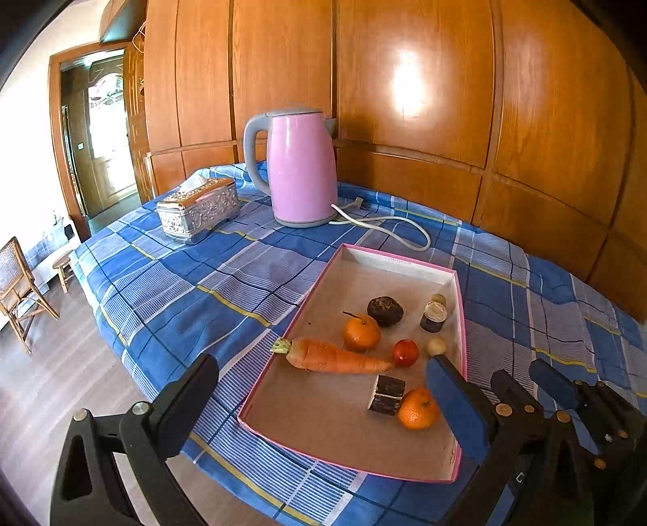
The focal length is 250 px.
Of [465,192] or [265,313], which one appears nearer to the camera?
[265,313]

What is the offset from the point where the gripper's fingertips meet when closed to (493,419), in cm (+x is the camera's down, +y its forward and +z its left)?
(1.1, -7.2, -5.8)

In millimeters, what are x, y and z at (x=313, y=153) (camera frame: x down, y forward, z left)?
(-242, 428, 14)

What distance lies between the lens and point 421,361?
253 millimetres

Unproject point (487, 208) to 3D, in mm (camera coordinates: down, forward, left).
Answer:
(-170, 469, -387)

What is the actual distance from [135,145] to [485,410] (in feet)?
9.600

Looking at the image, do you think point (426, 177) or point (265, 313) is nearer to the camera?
point (265, 313)

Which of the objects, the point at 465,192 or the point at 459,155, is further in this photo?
the point at 465,192

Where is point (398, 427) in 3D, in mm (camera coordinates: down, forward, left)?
(135, 195, -71)

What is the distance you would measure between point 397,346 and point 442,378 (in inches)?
6.28

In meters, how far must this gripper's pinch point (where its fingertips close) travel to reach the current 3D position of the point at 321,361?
0.097

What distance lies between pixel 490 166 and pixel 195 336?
63.4cm

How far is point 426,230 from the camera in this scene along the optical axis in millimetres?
497

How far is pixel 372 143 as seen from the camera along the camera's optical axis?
0.532 metres

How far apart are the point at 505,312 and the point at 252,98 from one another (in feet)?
2.776

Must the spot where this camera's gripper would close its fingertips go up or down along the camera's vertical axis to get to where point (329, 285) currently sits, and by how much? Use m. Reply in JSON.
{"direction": "up", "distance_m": 0.029}

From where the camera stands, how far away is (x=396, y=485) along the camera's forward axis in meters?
0.151

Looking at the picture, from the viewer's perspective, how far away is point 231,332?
283 mm

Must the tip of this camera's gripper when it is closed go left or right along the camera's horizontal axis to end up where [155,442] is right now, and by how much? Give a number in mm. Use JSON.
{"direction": "left", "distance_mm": 53}

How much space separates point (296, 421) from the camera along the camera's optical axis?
0.661ft

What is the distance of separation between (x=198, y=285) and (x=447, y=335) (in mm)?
371

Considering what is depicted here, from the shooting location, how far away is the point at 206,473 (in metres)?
0.166

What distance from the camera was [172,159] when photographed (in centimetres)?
94.1

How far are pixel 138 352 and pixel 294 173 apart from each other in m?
0.404

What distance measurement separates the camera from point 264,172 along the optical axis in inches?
26.43

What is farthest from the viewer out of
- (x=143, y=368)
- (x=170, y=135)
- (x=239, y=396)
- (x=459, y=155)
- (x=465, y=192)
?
(x=170, y=135)

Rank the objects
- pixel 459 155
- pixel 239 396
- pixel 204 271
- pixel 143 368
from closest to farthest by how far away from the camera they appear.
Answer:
pixel 239 396
pixel 143 368
pixel 204 271
pixel 459 155
